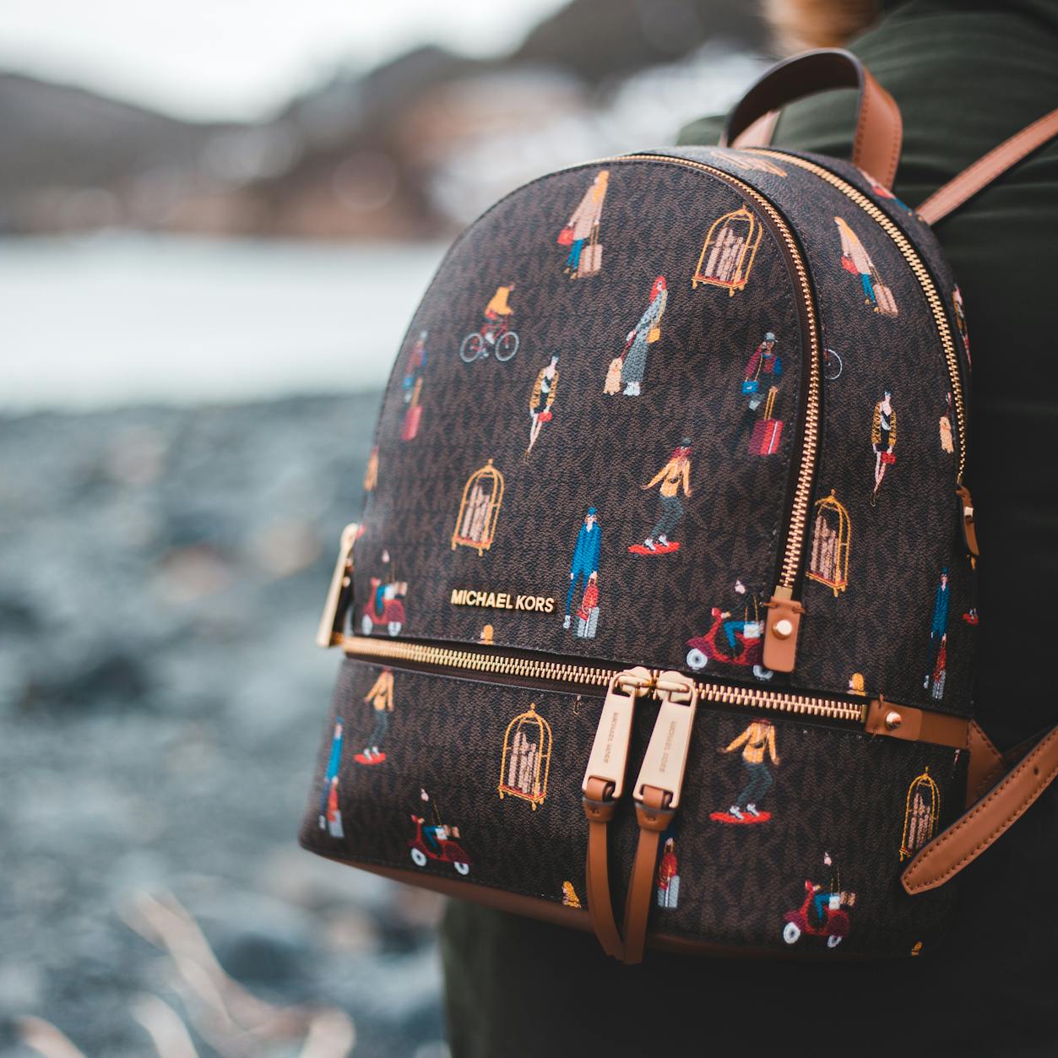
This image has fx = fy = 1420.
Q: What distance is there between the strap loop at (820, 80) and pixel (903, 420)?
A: 18.1cm
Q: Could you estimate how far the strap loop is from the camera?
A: 59.1cm
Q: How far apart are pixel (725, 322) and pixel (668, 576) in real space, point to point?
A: 9.1cm
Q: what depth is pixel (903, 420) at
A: 49.0cm
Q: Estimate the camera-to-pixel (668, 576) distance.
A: 48.6cm
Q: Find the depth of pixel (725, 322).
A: 49.6cm
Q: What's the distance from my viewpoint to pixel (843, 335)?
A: 49.0cm
